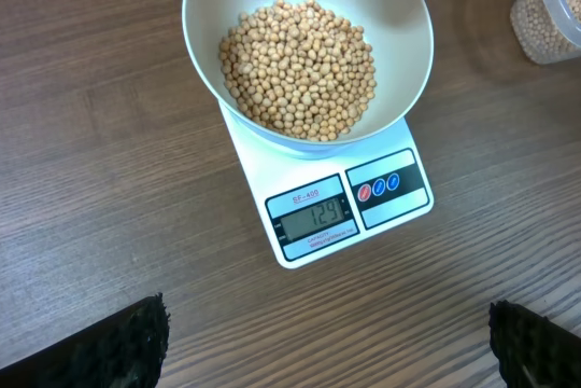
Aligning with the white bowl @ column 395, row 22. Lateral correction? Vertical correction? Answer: Adjust 0.045 metres right and 0.073 metres up.
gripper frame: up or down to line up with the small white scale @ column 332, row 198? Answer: Go down.
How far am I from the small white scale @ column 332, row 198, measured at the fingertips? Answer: The small white scale @ column 332, row 198 is 0.206 metres away.
